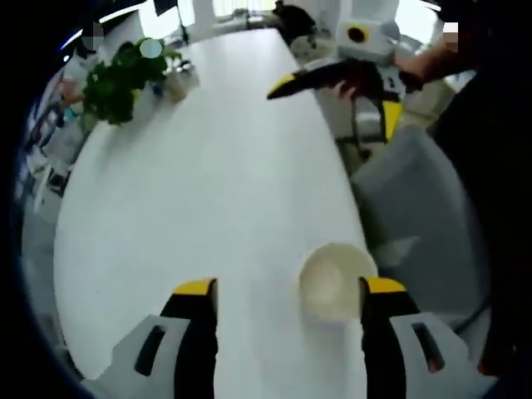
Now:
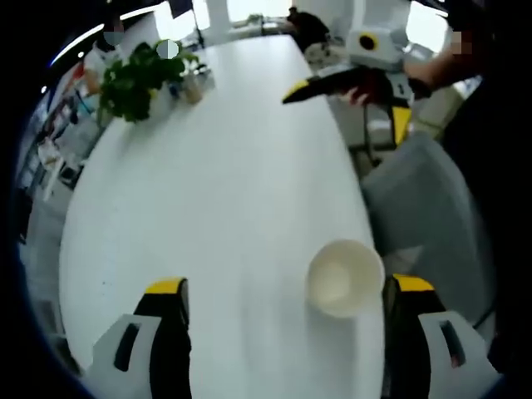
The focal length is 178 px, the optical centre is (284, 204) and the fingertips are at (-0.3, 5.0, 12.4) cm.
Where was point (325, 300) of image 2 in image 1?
[318, 304]
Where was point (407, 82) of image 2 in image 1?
[398, 75]
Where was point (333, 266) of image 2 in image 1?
[325, 271]
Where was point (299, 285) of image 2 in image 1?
[292, 287]
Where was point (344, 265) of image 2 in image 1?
[336, 270]
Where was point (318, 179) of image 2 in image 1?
[307, 176]
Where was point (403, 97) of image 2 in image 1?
[394, 91]
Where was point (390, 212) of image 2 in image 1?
[381, 204]
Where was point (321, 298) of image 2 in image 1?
[313, 302]
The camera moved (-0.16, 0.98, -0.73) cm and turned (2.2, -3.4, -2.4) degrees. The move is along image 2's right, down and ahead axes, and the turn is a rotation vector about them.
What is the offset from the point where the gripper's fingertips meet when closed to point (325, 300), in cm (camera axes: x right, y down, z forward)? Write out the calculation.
Same point in image 1: (318, 304)
Lens distortion: too large to triangulate
Estimated depth ≈ 13.9 cm
Right of the camera ≈ 3.7 cm
Down from the camera ≈ 8.5 cm
Offset = (right, down, depth) - fingertips = (3.7, 8.5, 13.9) - (-0.3, 5.0, 12.4) = (4.0, 3.5, 1.5) cm
Would closing now pinch that exact spot? no
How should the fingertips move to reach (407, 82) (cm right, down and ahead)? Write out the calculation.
Same point in image 1: (398, 75)
Lens distortion: too large to triangulate
Estimated depth ≈ 14.3 cm
Right of the camera ≈ 15.7 cm
Down from the camera ≈ -15.5 cm
Offset = (right, down, depth) - fingertips = (15.7, -15.5, 14.3) - (-0.3, 5.0, 12.4) = (16.0, -20.5, 1.9) cm
Would closing now pinch that exact spot? no
